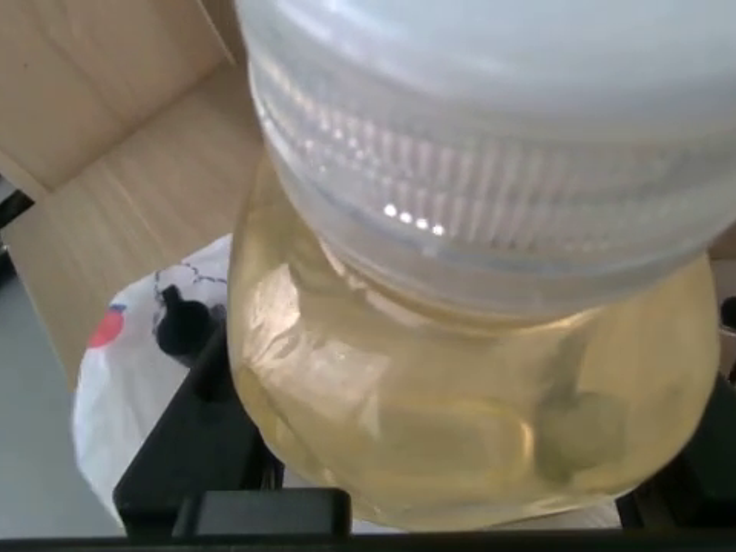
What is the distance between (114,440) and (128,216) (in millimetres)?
345

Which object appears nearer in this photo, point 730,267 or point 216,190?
point 730,267

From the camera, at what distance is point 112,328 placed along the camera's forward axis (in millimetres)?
273

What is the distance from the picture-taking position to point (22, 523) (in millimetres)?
1047

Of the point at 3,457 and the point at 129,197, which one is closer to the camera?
the point at 129,197

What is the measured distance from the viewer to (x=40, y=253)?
540 mm

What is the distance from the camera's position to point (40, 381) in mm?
1245

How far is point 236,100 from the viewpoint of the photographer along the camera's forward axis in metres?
0.630

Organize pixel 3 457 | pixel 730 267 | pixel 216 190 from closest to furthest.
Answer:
pixel 730 267, pixel 216 190, pixel 3 457

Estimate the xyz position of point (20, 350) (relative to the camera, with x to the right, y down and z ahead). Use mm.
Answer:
(-899, 193, 1314)

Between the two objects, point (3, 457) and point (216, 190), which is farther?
point (3, 457)

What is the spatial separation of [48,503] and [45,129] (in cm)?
87.3

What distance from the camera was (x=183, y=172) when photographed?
566 mm

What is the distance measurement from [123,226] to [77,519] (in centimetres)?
81.3

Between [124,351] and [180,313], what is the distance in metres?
0.038

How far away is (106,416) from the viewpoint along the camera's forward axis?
25.6 centimetres

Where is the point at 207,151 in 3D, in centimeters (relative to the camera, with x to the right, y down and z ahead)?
(-18.4, -14.4, 57.9)

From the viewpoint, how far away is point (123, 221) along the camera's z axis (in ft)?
1.771

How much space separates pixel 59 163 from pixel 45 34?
14.0cm

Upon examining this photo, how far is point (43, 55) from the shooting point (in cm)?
51.5

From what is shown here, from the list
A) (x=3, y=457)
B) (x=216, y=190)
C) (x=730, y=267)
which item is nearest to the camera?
(x=730, y=267)

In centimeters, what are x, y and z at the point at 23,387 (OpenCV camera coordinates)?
(-84.5, 27.3, 124.6)

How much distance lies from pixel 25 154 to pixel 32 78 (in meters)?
0.085
